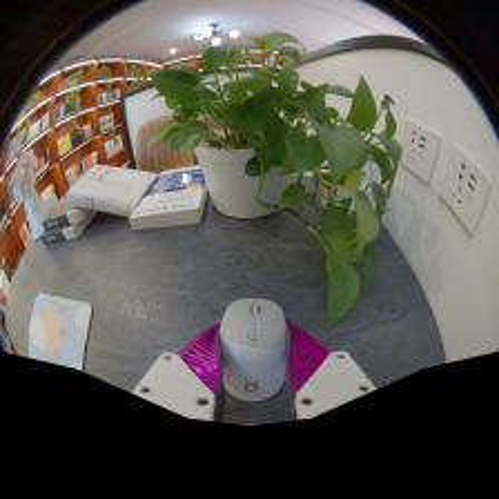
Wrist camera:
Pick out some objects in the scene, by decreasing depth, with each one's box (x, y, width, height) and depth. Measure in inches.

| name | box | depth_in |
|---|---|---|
| wooden chair | [136, 116, 58, 58] | 42.0 |
| book | [129, 167, 78, 62] | 13.4 |
| book | [67, 165, 89, 51] | 13.1 |

